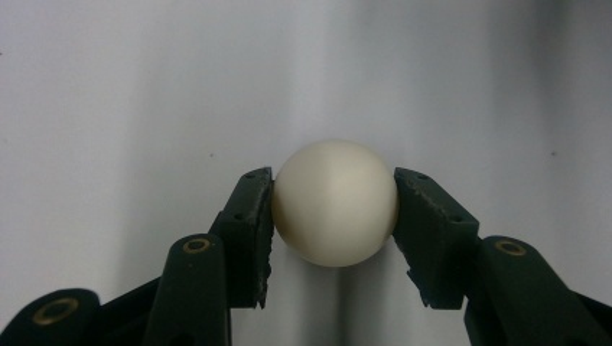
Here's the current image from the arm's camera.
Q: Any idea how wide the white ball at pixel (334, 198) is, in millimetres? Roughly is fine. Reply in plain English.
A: Best guess: 34 millimetres.
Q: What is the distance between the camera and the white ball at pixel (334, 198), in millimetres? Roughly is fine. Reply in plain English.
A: 74 millimetres from the camera.
